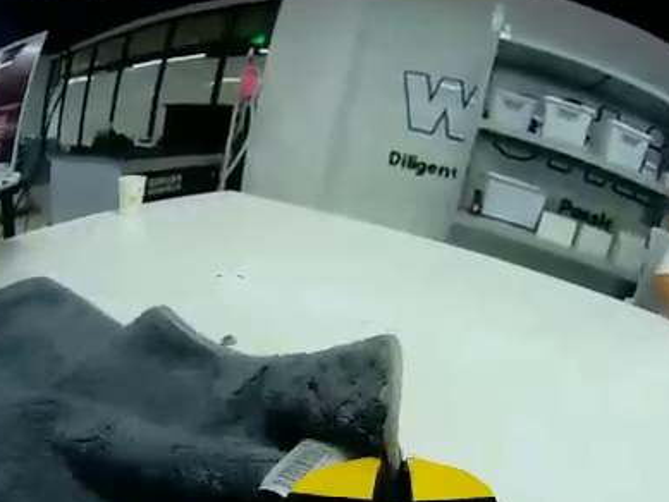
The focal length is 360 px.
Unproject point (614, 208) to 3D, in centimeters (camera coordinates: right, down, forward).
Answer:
(198.9, -37.1, 203.6)

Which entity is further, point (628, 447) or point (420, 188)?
point (420, 188)

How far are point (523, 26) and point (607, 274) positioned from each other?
6.278 feet

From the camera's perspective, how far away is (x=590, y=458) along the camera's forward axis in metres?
0.233

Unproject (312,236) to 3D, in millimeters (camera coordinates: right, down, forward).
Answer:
(-49, -32, 798)

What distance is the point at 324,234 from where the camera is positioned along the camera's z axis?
0.830 m

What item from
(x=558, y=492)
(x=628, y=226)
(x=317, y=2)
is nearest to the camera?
(x=558, y=492)

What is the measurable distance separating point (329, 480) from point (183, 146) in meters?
2.994

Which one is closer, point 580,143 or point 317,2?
point 580,143

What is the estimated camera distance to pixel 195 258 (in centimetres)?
56.1

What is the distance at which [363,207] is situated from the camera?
2732 millimetres

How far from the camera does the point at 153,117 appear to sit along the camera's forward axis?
3846 millimetres

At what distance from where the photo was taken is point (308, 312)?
0.451 meters

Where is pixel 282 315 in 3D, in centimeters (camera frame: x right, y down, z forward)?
(-6.3, 7.6, 42.9)

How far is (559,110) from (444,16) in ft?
4.127

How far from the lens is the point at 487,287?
0.658m

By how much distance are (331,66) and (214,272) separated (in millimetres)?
2376

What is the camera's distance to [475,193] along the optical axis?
2.150 metres

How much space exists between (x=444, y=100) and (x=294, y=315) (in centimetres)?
242.2

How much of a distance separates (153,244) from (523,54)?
7.141ft

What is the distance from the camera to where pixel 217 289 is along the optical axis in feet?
1.527

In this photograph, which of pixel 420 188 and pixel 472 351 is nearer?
pixel 472 351

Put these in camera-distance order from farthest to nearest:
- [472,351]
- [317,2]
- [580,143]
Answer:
1. [317,2]
2. [580,143]
3. [472,351]
